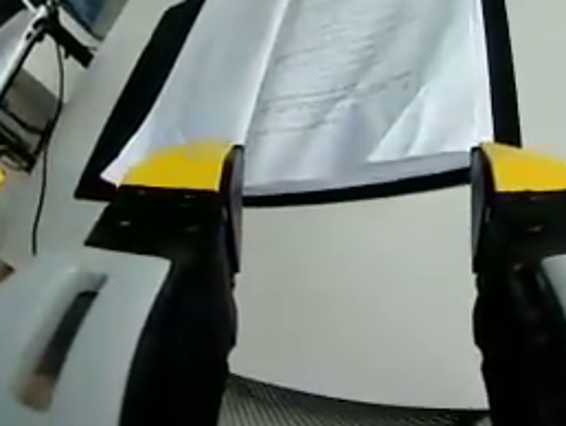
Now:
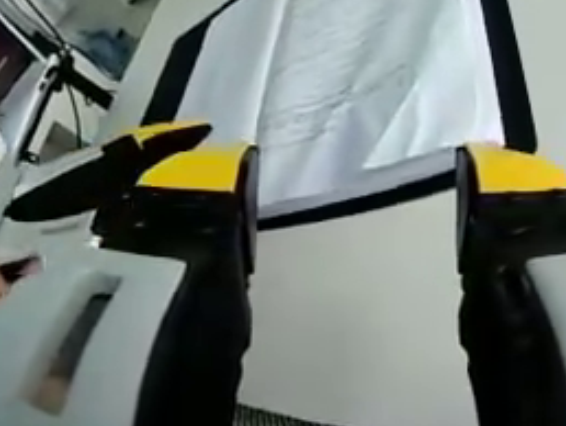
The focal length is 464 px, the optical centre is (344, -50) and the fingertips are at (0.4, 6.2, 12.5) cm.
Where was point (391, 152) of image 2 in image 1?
[393, 150]
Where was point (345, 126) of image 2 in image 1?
[348, 120]
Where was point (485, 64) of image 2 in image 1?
[487, 81]
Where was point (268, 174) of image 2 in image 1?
[266, 156]
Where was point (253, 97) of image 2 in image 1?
[251, 80]
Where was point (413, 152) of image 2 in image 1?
[415, 152]
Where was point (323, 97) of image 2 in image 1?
[327, 90]
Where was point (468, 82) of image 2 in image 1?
[470, 95]
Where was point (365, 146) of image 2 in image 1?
[369, 140]
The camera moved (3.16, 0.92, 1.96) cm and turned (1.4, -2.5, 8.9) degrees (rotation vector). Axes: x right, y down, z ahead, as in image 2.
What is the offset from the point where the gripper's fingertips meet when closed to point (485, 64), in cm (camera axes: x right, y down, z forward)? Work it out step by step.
Match in image 1: (487, 81)
Lens distortion: too large to triangulate
Depth by eye ~ 22.0 cm
Right of the camera ~ 7.1 cm
Down from the camera ~ 5.7 cm
Offset = (right, down, depth) - fingertips = (7.1, 5.7, 22.0) - (0.4, 6.2, 12.5) = (6.7, -0.5, 9.5) cm
Between the fingers? no
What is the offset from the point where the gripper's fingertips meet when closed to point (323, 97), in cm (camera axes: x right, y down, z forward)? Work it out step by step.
Match in image 1: (327, 90)
Lens distortion: small
Corrected for the turn = (327, 90) rotated by (-1.4, 2.5, -8.9) degrees = (370, 102)
Parallax in x = 370 - 323 = 47 px
Pixels from centre = 370 - 344 = 26 px
Depth = (focal length * move right - pixels from centre * move ahead) / parallax = (464 * 3.16 - 26 * 1.96) / 47 = (1466.24 - 50.96) / 47 = 1415.28 / 47 = 30.1 cm
Right of the camera ~ -1.4 cm
Down from the camera ~ 9.9 cm
Offset = (right, down, depth) - fingertips = (-1.4, 9.9, 30.1) - (0.4, 6.2, 12.5) = (-1.8, 3.7, 17.6) cm
Between the fingers? no
